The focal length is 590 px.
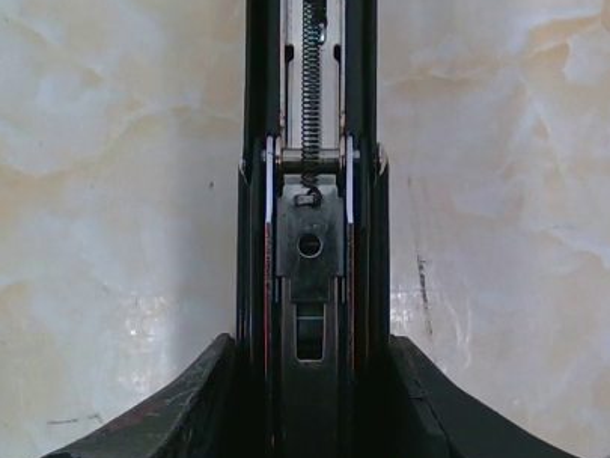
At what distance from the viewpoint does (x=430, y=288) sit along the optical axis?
155 mm

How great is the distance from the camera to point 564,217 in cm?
15.8

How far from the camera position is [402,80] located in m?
0.153

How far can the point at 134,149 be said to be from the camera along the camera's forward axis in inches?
5.84

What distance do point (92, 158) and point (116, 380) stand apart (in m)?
0.055

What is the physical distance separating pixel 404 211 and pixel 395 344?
39mm

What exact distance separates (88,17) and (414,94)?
0.082 metres

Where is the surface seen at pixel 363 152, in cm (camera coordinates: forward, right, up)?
(12.9, 1.3, 1.6)

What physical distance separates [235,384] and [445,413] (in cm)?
4.4

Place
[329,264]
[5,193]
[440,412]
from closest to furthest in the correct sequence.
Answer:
1. [440,412]
2. [329,264]
3. [5,193]

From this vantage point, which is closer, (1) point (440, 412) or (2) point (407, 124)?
(1) point (440, 412)

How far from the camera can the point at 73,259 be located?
5.82 inches

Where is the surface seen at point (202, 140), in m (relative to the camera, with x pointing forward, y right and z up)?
(0.150, -0.025, 0.022)

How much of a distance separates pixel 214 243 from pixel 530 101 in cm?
9.1

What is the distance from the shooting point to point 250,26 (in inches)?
5.36

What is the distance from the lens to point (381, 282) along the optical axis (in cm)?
13.0

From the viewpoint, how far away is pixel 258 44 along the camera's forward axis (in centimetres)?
13.4

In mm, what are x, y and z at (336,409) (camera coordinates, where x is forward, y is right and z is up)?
(116, 6, -36)

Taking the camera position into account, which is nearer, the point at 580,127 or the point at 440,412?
the point at 440,412

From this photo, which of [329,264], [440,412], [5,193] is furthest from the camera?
[5,193]

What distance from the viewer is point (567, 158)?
157 mm

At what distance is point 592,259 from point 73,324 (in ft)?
0.454
